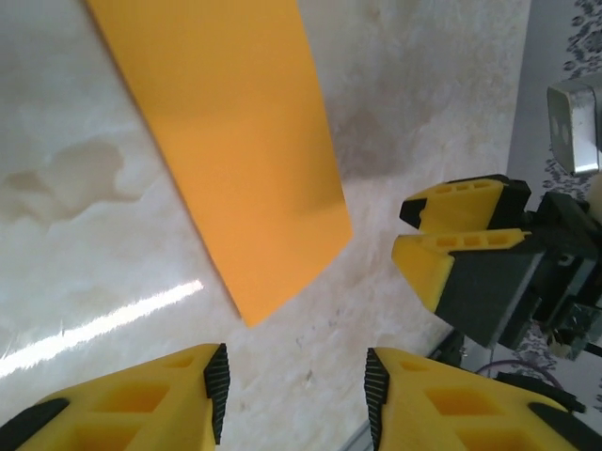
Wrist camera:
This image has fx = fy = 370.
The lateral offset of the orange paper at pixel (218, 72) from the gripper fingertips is 38 mm to the left.
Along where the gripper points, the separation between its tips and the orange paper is 119 mm.
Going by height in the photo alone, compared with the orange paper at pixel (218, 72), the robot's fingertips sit lower.
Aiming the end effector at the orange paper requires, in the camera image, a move up.
